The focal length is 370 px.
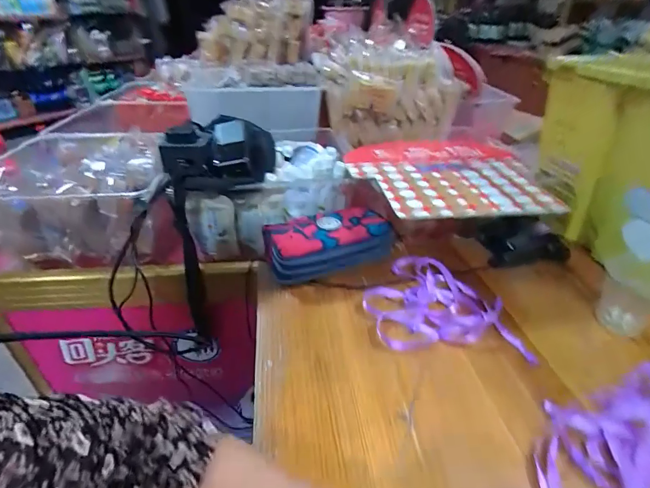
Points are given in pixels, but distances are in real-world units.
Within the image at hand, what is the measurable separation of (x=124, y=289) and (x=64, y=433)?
383 millimetres

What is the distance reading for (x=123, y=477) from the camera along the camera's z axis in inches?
9.40

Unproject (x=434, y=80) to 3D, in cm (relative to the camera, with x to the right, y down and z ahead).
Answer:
(26.1, -38.7, 88.2)

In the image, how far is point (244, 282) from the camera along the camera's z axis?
1.922 ft

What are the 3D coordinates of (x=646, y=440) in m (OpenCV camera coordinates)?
(0.260, 0.159, 0.300)

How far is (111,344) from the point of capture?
25.93 inches

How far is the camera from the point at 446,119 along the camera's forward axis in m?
0.829

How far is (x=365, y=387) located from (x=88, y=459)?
8.98 inches

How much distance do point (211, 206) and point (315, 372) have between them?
311mm

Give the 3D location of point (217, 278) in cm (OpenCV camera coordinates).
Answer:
(-16.9, 5.5, 58.6)

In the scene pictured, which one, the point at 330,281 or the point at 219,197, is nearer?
the point at 330,281

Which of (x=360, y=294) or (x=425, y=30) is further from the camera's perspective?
(x=425, y=30)

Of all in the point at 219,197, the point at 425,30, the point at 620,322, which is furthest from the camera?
the point at 425,30

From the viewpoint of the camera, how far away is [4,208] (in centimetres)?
55.3

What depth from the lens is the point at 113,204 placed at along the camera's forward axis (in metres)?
0.556

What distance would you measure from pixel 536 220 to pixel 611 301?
176 mm

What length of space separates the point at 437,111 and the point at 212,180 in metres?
0.539

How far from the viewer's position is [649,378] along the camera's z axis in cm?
35.6

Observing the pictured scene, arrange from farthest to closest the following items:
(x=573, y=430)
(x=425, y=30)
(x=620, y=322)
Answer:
(x=425, y=30) > (x=620, y=322) > (x=573, y=430)

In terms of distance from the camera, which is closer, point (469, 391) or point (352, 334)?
point (469, 391)

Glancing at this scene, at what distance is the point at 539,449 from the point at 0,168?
0.769 m

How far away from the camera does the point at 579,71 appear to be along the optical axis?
1.634 feet

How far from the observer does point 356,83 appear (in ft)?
2.533
